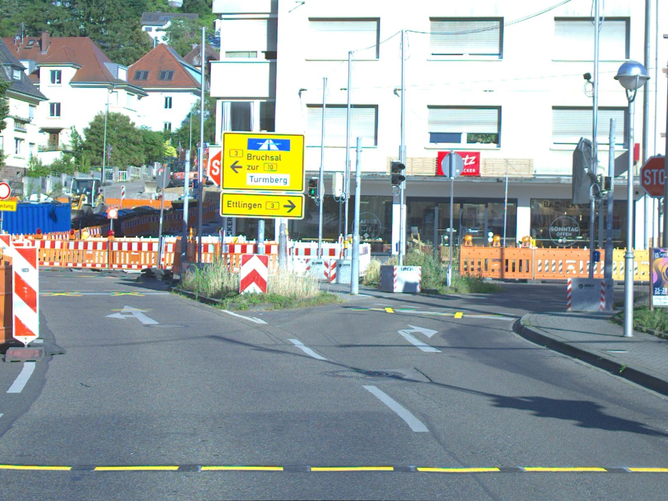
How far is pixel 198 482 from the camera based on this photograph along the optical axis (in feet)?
28.2

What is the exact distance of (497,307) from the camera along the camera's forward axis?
92.8 ft

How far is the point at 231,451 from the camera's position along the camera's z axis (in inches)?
382

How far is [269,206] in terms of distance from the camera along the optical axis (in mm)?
29072

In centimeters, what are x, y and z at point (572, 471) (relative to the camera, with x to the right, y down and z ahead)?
(153, 141, 922)

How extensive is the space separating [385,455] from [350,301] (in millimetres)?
19099

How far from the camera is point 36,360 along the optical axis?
52.5 ft

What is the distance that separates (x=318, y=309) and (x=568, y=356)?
9.27 m

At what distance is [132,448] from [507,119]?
4005cm

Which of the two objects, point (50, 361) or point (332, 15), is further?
point (332, 15)

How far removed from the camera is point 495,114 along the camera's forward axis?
4875 centimetres

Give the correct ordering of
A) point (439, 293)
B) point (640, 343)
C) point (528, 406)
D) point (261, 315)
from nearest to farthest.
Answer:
point (528, 406) → point (640, 343) → point (261, 315) → point (439, 293)

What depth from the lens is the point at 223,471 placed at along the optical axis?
29.3 ft

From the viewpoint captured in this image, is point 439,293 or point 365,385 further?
point 439,293

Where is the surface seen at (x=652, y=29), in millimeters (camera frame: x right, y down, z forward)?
(10568, -7271, 47653)

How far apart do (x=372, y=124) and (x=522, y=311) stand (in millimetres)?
22984

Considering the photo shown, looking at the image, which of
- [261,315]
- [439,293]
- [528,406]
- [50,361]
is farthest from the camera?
[439,293]

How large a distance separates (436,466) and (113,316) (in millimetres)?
15247

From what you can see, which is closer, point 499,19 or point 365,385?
point 365,385

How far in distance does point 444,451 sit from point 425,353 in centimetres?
780

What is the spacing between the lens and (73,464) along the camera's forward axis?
9.27 m

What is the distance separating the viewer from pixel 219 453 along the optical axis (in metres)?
9.60

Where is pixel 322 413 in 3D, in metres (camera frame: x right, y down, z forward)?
(-0.09, 1.33, 11.74)
